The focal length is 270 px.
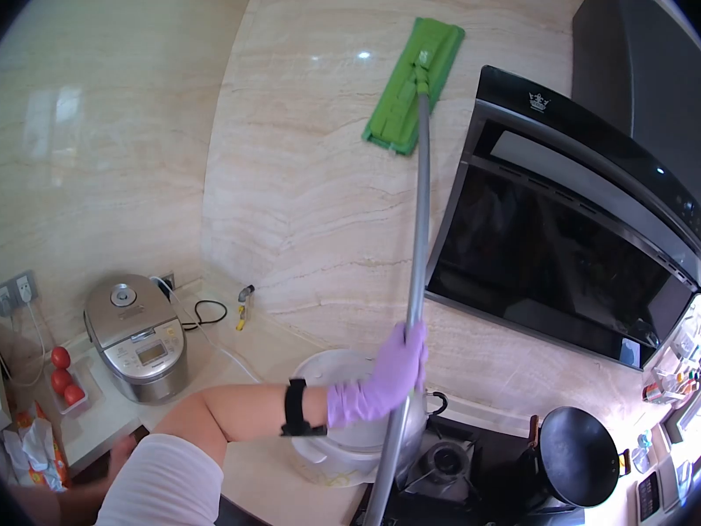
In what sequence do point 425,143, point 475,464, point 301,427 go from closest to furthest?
point 301,427
point 425,143
point 475,464

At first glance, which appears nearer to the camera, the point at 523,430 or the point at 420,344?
the point at 420,344

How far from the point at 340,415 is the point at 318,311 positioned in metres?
0.591

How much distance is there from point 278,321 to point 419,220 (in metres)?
0.718

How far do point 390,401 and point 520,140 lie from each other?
1.494 feet

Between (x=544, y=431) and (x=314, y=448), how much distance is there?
664 millimetres

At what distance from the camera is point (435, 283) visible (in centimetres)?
126.0

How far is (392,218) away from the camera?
0.696m

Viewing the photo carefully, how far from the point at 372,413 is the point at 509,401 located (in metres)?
0.715

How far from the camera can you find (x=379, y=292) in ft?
2.537

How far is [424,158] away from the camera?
42.6cm

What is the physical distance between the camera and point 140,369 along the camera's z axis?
43.3cm

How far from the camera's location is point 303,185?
29.55 inches

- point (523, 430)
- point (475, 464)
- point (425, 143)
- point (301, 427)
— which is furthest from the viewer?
point (523, 430)

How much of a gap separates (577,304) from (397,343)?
4.749ft

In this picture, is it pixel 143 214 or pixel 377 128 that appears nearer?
pixel 377 128

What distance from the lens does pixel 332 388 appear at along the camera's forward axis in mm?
294

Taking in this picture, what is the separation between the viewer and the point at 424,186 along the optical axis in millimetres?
410

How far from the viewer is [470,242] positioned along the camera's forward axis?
1.159 m

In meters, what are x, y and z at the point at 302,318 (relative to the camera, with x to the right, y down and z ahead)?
(-0.165, 0.191, 0.905)

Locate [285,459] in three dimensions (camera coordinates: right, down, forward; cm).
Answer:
(-13.6, 41.3, 44.4)

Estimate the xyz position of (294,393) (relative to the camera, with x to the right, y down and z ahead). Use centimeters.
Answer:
(-6.7, 15.8, 29.4)
